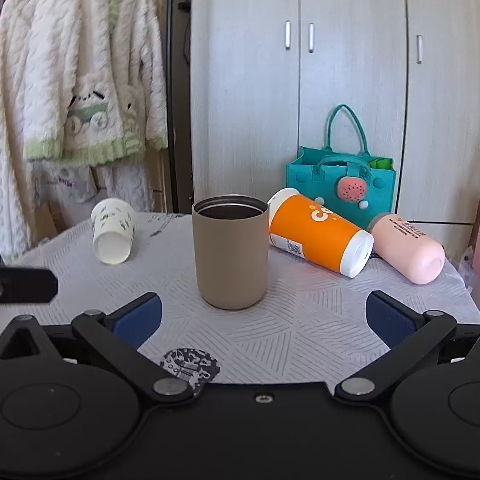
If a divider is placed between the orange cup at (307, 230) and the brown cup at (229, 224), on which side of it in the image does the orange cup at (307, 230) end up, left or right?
Right.
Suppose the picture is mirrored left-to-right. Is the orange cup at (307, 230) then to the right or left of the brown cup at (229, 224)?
Left.
